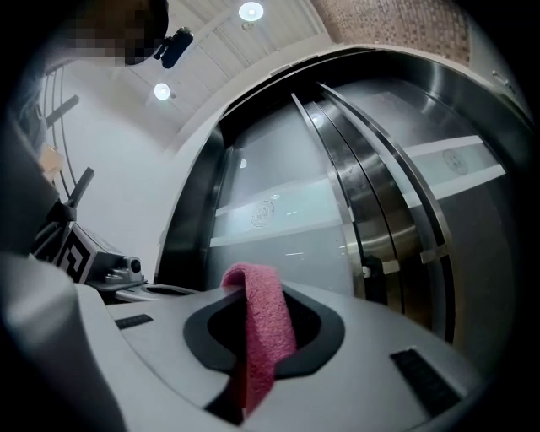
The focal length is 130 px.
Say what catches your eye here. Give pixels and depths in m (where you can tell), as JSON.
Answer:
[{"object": "bar", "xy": [372, 211], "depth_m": 0.326}, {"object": "cloth", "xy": [266, 325]}]

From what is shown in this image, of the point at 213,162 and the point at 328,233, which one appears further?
the point at 213,162

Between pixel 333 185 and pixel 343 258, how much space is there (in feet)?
0.70

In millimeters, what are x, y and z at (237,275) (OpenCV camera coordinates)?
(-26, 48, 95)

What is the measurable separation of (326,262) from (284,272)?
5.51 inches

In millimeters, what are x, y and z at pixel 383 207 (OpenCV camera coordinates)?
(343, -23, 310)

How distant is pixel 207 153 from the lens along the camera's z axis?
95.7cm

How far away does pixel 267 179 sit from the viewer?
64.3 cm

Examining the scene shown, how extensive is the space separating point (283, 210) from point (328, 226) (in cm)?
19.3

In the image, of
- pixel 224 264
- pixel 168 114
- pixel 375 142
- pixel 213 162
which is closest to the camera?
pixel 375 142

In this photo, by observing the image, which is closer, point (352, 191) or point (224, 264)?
point (352, 191)

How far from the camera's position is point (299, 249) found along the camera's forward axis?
41.4cm

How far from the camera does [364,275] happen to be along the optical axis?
0.705 ft

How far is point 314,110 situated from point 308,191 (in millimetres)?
668

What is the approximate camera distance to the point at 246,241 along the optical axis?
55.0cm

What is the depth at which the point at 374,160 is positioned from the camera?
37.5cm

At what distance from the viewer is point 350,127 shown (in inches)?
19.15

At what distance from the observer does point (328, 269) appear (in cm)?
33.8
